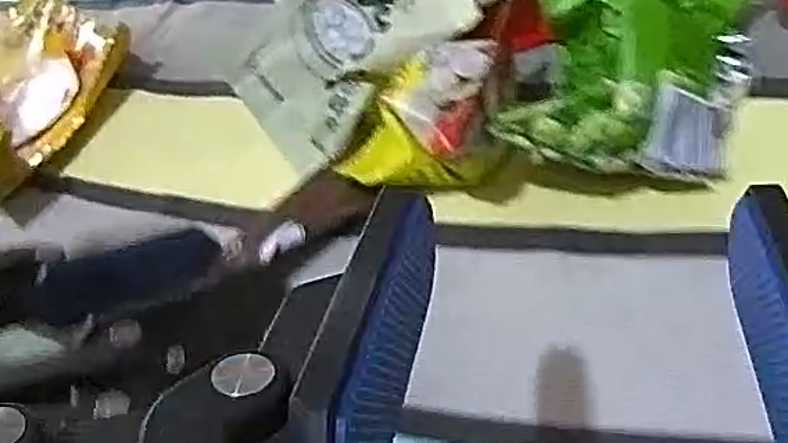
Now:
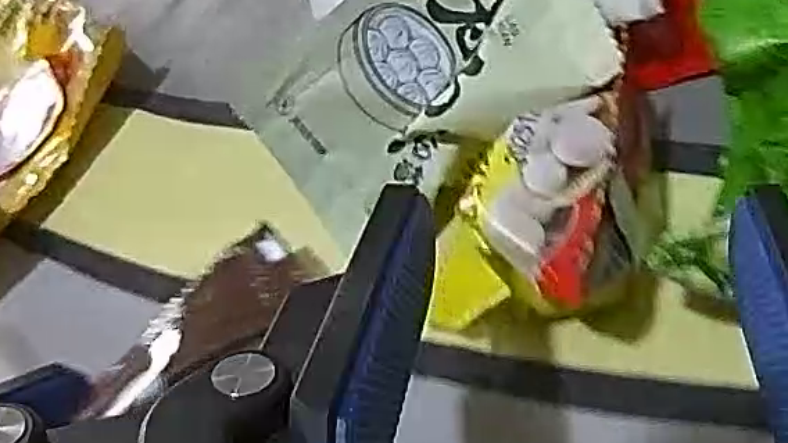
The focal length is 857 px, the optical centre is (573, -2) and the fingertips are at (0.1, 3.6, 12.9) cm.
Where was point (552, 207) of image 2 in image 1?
[445, 99]
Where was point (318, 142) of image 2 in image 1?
[277, 92]
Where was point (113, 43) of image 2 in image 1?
[118, 41]
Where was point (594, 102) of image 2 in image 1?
[471, 44]
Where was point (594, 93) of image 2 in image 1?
[466, 38]
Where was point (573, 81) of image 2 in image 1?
[449, 29]
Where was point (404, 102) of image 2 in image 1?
[336, 60]
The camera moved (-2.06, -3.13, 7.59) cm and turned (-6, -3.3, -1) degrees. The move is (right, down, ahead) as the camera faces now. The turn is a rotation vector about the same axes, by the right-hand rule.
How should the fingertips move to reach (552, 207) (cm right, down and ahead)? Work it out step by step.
In image 1: (445, 99)
Lens distortion: small
Corrected for the turn = (445, 99) rotated by (6, 3.3, 1) degrees = (495, 7)
Disparity in y = 7 - 207 = -200 px
Pixels from centre = 7 - (-2) = 9 px
Depth = (focal length * move down - pixels from centre * move ahead) / disparity = (857 * (-3.13) - 9 * 7.59) / (-200) = (-2682.41 - 68.31) / (-200) = -2750.72 / (-200) = 13.8 cm
Right of the camera = (x - centre x) * depth / focal length = (552 - 573) * 13.8 / 857 = -0.3 cm
Down from the camera = (y - centre y) * depth / focal length = (207 - (-2)) * 13.8 / 857 = 3.4 cm
Offset = (right, down, depth) - fingertips = (-0.3, 3.4, 13.8) - (0.1, 3.6, 12.9) = (-0.4, -0.2, 0.9) cm
Between the fingers? maybe
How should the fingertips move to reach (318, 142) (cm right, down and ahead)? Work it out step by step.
In image 1: (277, 92)
Lens distortion: small
Corrected for the turn = (277, 92) rotated by (6, 3.3, 1) degrees = (332, -4)
Disparity in y = -4 - 142 = -146 px
Pixels from centre = -4 - (-2) = -2 px
Depth = (focal length * move down - pixels from centre * move ahead) / disparity = (857 * (-3.13) - (-2) * 7.59) / (-146) = (-2682.41 - (-15.18)) / (-146) = -2667.23 / (-146) = 18.3 cm
Right of the camera ~ -5.7 cm
Down from the camera ~ 3.2 cm
Offset = (right, down, depth) - fingertips = (-5.7, 3.2, 18.3) - (0.1, 3.6, 12.9) = (-5.8, -0.4, 5.4) cm
Between the fingers? no
